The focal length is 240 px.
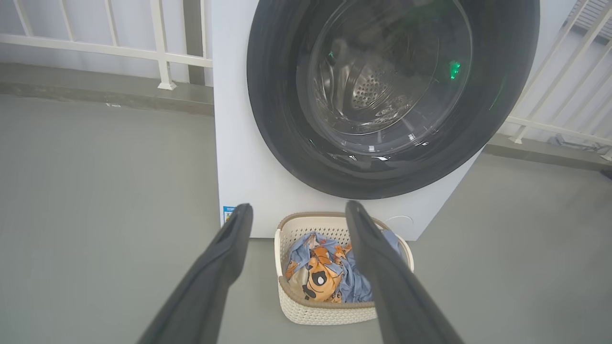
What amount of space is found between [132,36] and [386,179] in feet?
3.976

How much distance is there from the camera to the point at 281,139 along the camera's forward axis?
0.425 meters

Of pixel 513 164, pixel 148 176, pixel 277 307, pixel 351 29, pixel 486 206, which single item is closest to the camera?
pixel 351 29

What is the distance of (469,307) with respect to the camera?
593mm

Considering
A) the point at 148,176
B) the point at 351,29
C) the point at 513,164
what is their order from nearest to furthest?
1. the point at 351,29
2. the point at 148,176
3. the point at 513,164

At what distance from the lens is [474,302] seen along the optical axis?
0.607m

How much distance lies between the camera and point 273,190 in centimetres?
52.7

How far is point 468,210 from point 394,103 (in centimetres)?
73.1

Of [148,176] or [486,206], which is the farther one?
[486,206]

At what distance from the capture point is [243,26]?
1.115 ft

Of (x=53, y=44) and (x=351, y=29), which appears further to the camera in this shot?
(x=53, y=44)

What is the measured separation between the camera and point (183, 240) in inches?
23.35

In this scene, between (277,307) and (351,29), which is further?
(277,307)

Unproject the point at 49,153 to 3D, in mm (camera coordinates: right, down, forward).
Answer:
(-842, -43, 734)

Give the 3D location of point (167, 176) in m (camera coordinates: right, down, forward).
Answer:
(-0.450, 0.035, 0.762)

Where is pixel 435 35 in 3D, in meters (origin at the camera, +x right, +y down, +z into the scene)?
(0.219, -0.222, 0.392)

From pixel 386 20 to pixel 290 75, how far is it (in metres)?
0.179

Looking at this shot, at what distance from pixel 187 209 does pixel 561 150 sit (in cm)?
214.1

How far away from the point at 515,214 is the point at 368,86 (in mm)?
998

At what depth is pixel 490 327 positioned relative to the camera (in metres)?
0.556

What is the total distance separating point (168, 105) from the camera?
104.9 cm

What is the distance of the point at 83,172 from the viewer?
2.308 feet

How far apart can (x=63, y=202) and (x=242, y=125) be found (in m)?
0.591
